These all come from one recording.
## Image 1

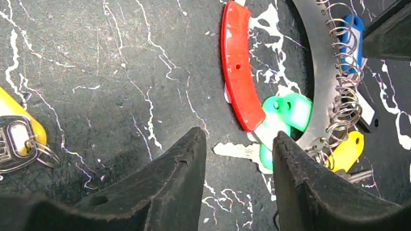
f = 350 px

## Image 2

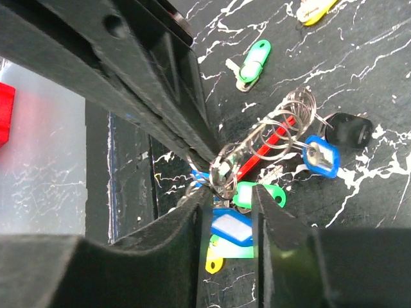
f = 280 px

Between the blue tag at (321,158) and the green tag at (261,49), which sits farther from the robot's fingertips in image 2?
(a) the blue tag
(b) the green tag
(b) the green tag
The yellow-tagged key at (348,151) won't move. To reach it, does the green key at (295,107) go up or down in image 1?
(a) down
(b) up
(a) down
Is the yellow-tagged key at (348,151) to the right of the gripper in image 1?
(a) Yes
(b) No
(a) Yes
